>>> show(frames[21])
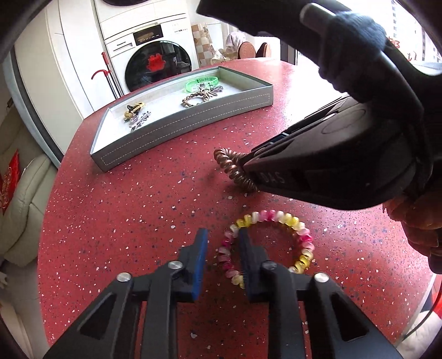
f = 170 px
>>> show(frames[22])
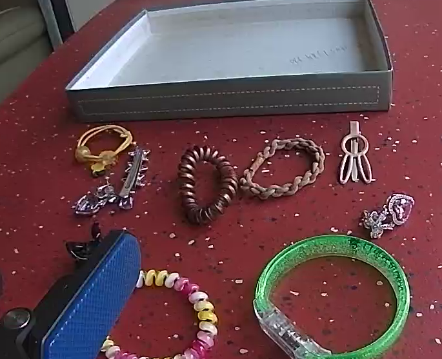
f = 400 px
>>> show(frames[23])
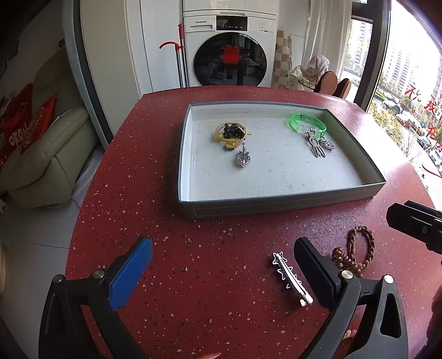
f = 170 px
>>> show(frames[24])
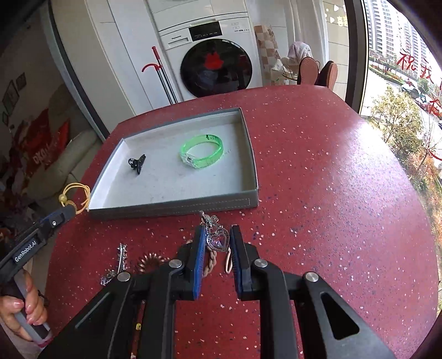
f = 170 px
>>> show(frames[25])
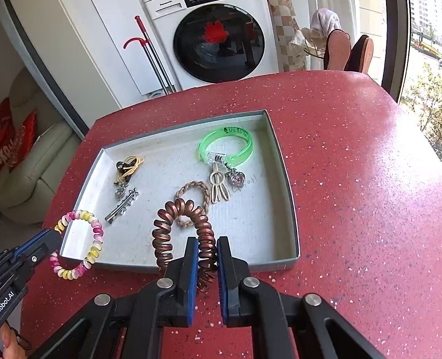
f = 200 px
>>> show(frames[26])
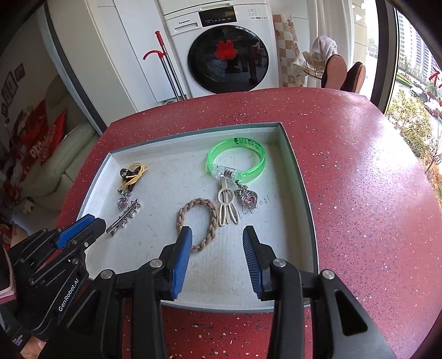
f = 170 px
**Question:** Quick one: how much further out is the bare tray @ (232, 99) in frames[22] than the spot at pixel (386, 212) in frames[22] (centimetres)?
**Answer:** Around 10.9cm, I think.

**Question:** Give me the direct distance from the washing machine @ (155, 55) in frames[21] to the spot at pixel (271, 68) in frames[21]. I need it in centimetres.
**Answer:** I get 92.0cm.

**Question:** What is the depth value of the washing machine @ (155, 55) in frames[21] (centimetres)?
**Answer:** 83.6cm from the camera.

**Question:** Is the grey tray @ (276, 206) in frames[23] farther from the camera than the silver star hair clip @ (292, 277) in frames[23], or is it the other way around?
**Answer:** The grey tray, I'd say.

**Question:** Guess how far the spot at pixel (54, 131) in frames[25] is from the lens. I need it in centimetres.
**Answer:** I'd estimate 84.1cm.

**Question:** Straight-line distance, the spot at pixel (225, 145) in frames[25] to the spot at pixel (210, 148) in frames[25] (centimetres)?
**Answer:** Looks like 2.2cm.

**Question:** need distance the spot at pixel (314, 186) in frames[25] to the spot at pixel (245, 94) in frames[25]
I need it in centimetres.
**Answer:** approx 24.6cm

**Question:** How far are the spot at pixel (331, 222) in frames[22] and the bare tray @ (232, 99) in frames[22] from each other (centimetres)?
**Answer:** That's roughly 13.8cm.

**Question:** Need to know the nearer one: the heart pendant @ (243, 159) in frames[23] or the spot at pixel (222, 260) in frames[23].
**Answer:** It's the spot at pixel (222, 260) in frames[23].

